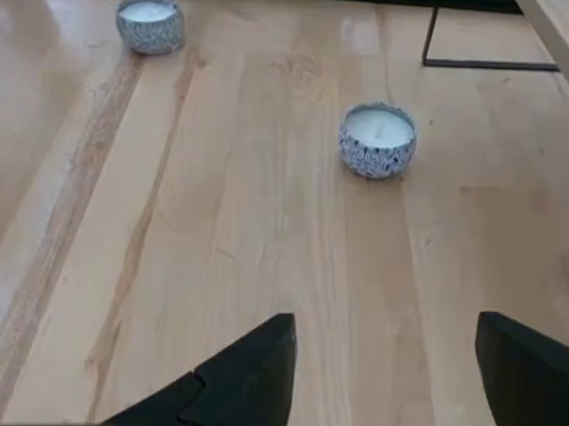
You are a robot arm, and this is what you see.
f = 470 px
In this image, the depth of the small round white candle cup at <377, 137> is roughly 35.7 cm.
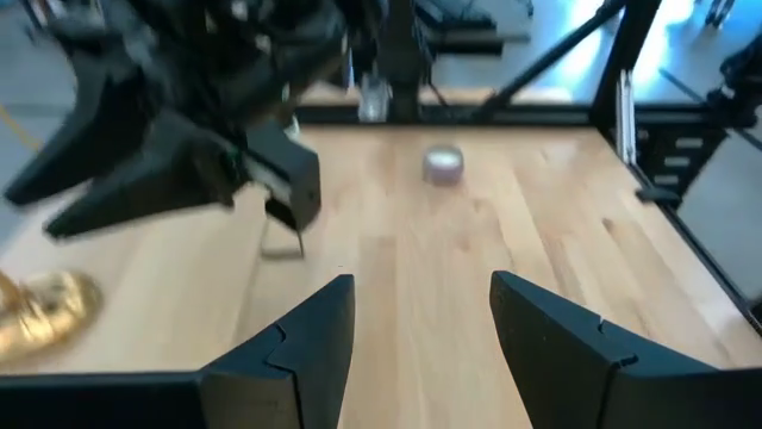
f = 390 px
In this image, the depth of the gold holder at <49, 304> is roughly 23.6 cm.
